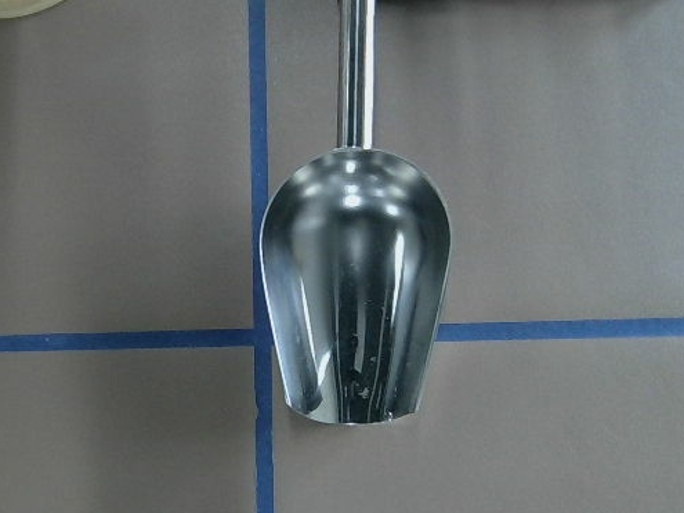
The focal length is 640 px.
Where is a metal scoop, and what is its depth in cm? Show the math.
Pixel: (357, 280)
Edges: (278, 189), (435, 189)
Size in pixels = 435 - 278 = 157 px
Real size: about 7.8 cm
Distance from the camera = focal length * real size / size in pixels = 640 * 7.8 / 157 = 31.8 cm
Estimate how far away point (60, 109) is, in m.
0.39
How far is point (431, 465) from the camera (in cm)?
35.2
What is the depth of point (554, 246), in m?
0.36
